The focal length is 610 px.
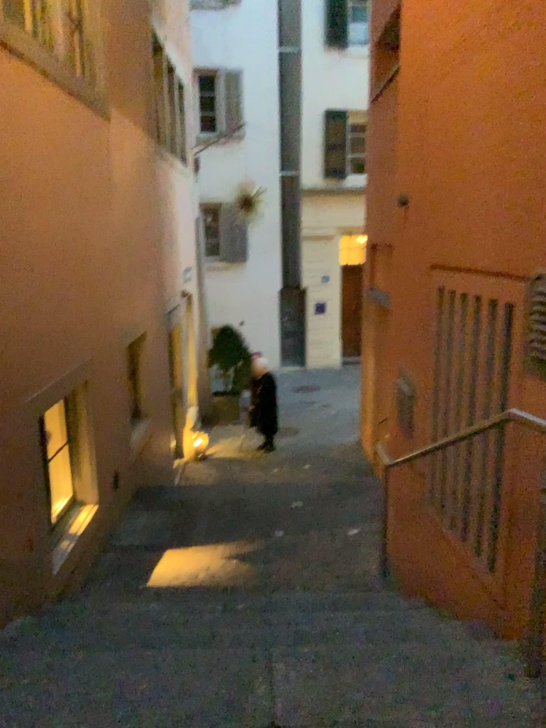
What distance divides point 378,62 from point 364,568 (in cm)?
337

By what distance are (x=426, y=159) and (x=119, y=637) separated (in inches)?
101

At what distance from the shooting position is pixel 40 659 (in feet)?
7.27

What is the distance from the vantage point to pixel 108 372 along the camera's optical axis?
196 inches

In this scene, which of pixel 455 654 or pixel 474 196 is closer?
pixel 455 654

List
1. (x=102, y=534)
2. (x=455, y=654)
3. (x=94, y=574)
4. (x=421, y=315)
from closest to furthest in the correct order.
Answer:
(x=455, y=654) → (x=421, y=315) → (x=94, y=574) → (x=102, y=534)

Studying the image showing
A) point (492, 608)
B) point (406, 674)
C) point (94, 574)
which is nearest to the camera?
point (406, 674)

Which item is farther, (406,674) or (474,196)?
(474,196)

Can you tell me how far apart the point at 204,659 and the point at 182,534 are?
103 inches

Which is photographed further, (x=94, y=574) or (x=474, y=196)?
(x=94, y=574)

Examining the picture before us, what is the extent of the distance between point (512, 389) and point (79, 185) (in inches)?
127

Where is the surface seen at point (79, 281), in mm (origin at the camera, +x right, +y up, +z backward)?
(-1324, 513, -4176)

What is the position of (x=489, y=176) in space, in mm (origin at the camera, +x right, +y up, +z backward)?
(846, 700, -2361)

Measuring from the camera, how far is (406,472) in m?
3.50

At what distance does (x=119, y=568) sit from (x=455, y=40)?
11.9 ft

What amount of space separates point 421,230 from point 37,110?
87.3 inches

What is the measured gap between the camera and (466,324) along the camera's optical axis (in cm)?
263

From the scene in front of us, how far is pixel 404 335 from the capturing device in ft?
11.6

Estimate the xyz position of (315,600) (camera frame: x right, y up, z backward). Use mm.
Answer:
(220, -1226, -3045)

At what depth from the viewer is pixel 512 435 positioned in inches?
88.9

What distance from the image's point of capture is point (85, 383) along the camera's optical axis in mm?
4363

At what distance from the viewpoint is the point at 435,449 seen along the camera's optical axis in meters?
3.05

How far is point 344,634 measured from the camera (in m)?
2.45
